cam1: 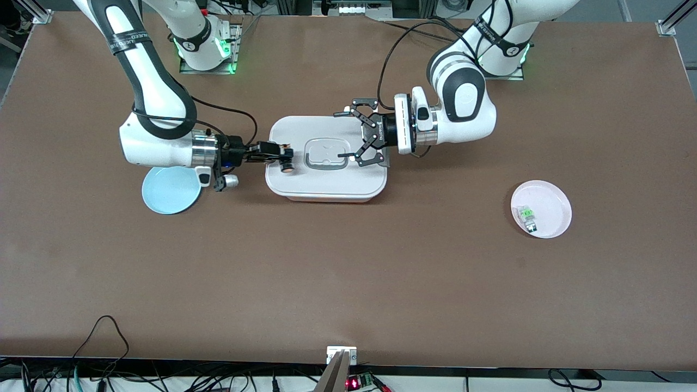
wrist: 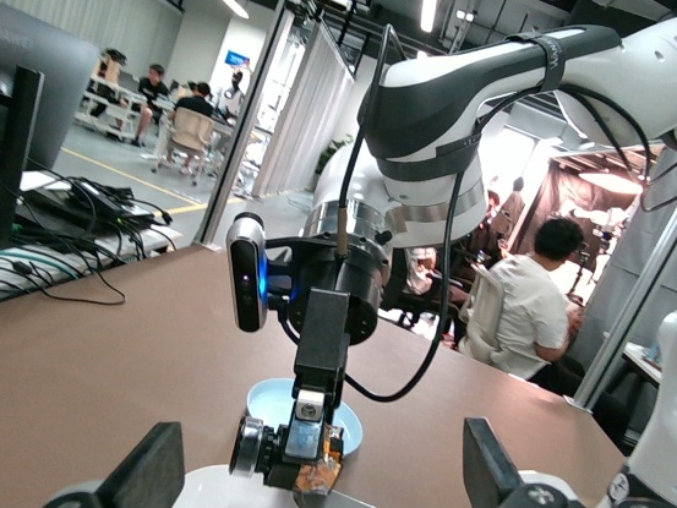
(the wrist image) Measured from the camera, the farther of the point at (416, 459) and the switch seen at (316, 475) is the point at (416, 459).
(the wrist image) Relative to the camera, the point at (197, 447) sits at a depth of sixty-one centimetres.
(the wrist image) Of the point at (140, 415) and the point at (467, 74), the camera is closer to the point at (467, 74).
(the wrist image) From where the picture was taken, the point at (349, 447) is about seventy-one centimetres away.
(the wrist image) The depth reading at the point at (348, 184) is forty-five centimetres.
